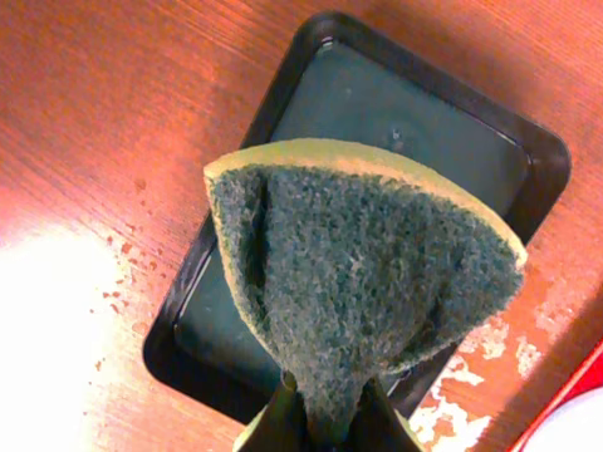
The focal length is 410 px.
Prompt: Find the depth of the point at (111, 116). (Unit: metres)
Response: 0.300 m

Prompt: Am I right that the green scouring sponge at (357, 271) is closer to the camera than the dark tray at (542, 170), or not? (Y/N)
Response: Y

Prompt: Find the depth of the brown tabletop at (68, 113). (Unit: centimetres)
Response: 30.3 cm

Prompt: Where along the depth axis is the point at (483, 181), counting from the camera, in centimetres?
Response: 27.4 cm

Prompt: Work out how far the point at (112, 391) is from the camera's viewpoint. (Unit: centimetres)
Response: 34.0 cm

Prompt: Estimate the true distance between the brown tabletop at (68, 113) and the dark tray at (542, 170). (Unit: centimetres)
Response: 32.9 cm

